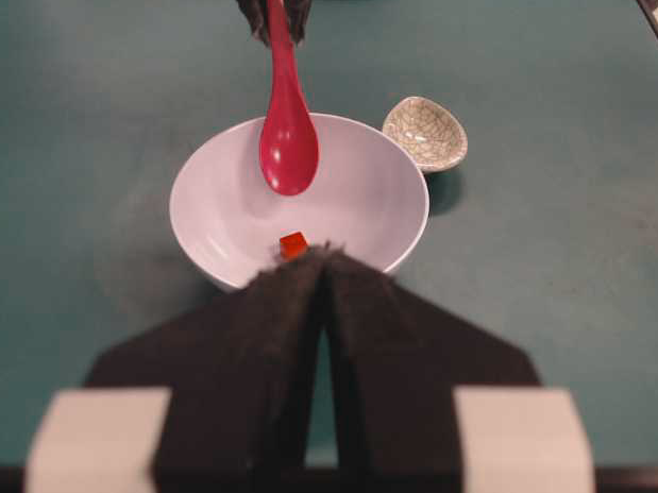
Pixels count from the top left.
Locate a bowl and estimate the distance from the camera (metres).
(204, 203), 0.371 m
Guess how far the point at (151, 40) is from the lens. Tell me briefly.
Somewhere near 0.537 m.
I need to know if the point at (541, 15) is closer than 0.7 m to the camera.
Yes.
